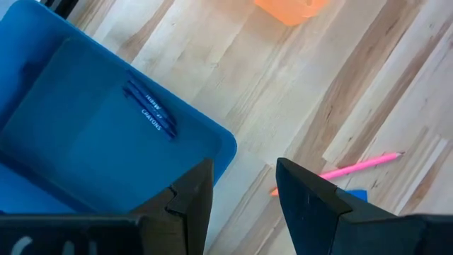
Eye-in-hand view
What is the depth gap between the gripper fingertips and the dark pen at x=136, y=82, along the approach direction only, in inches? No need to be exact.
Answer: 7
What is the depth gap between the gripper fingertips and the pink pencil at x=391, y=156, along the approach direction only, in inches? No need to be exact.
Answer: 7
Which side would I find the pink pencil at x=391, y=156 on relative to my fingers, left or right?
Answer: right
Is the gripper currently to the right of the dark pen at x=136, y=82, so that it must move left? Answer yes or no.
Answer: Yes.
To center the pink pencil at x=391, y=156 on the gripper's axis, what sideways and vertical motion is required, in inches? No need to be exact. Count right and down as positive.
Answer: 8, 3
